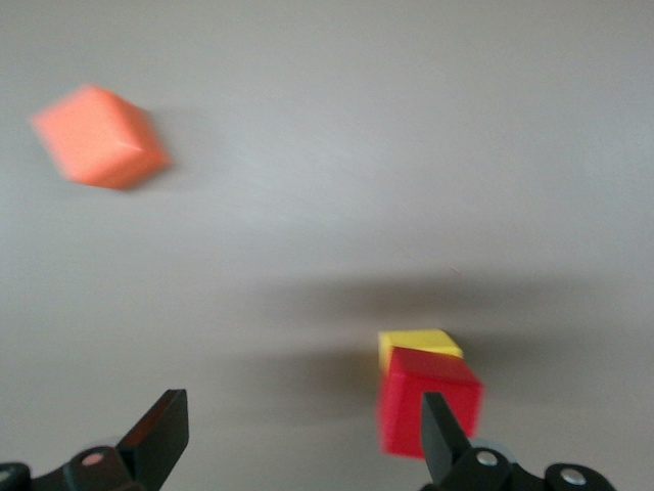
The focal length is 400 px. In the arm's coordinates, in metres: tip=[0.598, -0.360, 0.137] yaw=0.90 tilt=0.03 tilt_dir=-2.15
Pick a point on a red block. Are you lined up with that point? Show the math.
Red block: at (416, 372)
Going straight down, the gripper lands at: (323, 311)
Error right in the picture ≈ 0.058 m
Error up in the picture ≈ -0.015 m
Picture right, in the arm's axes = (cos(yaw), sin(yaw)) = (cos(0.90), sin(0.90)) = (0.622, 0.783)
Picture up, in the arm's axes = (-sin(yaw), cos(yaw)) = (-0.783, 0.622)
Move = error right · picture right + error up · picture up = 0.058 · (0.622, 0.783) + (-0.015) · (-0.783, 0.622) = (0.048, 0.036) m
Target = tip + move = (0.598, -0.360) + (0.048, 0.036) = (0.646, -0.324) m
Length of the move = √(0.048² + 0.036²) = 0.060 m
Lined up (within 0.02 m)? 0.060 ≥ 0.02, so no
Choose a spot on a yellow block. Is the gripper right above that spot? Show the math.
Yellow block: at (425, 340)
Going straight down, the gripper lands at: (323, 311)
Error right in the picture ≈ 0.076 m
Error up in the picture ≈ -0.017 m
Picture right, in the arm's axes = (cos(yaw), sin(yaw)) = (cos(0.90), sin(0.90)) = (0.622, 0.783)
Picture up, in the arm's axes = (-sin(yaw), cos(yaw)) = (-0.783, 0.622)
Move = error right · picture right + error up · picture up = 0.076 · (0.622, 0.783) + (-0.017) · (-0.783, 0.622) = (0.061, 0.049) m
Target = tip + move = (0.598, -0.360) + (0.061, 0.049) = (0.659, -0.311) m
Length of the move = √(0.061² + 0.049²) = 0.078 m
Lined up (within 0.02 m)? 0.078 ≥ 0.02, so no
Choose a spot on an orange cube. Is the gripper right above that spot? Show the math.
Orange cube: at (100, 140)
Going straight down, the gripper lands at: (323, 311)
Error right in the picture ≈ -0.145 m
Error up in the picture ≈ 0.129 m
Picture right, in the arm's axes = (cos(yaw), sin(yaw)) = (cos(0.90), sin(0.90)) = (0.622, 0.783)
Picture up, in the arm's axes = (-sin(yaw), cos(yaw)) = (-0.783, 0.622)
Move = error right · picture right + error up · picture up = -0.145 · (0.622, 0.783) + 0.129 · (-0.783, 0.622) = (-0.191, -0.033) m
Target = tip + move = (0.598, -0.360) + (-0.191, -0.033) = (0.407, -0.393) m
Length of the move = √((-0.191)² + (-0.033)²) = 0.194 m
Lined up (within 0.02 m)? 0.194 ≥ 0.02, so no
